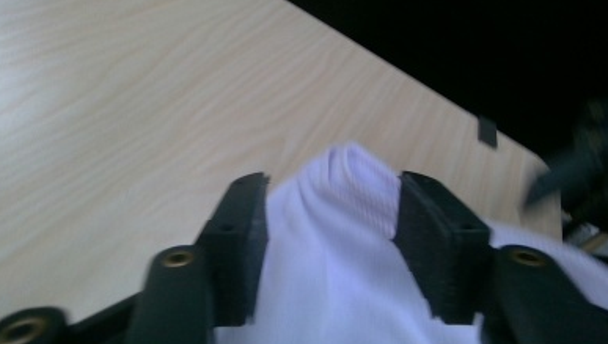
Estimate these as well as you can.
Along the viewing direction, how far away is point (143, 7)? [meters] 0.306
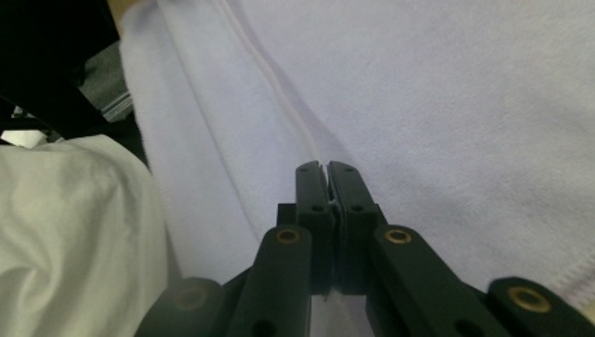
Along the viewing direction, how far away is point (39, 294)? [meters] 0.191
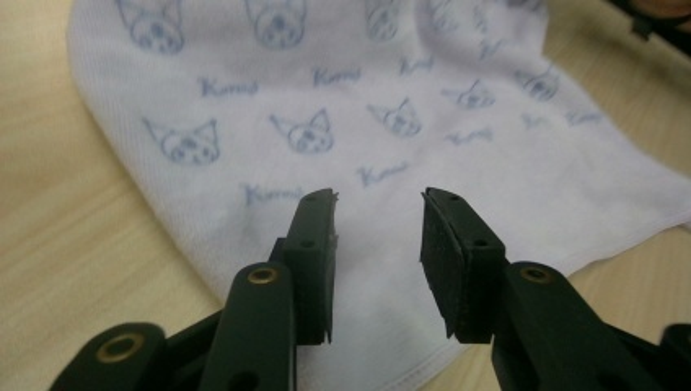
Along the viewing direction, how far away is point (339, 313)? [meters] 0.133
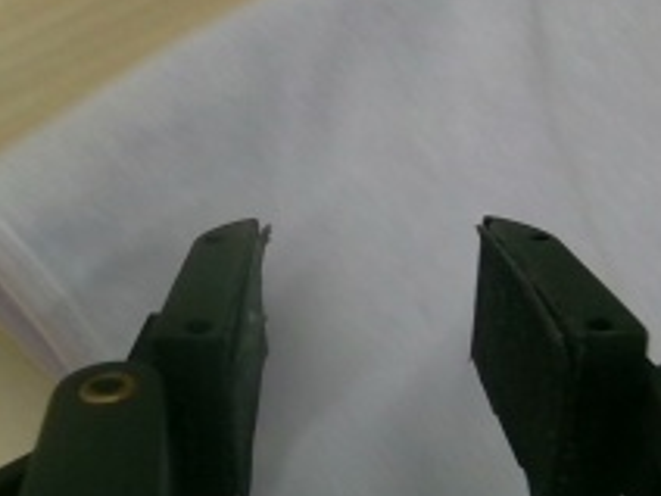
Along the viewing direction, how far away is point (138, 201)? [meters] 0.134
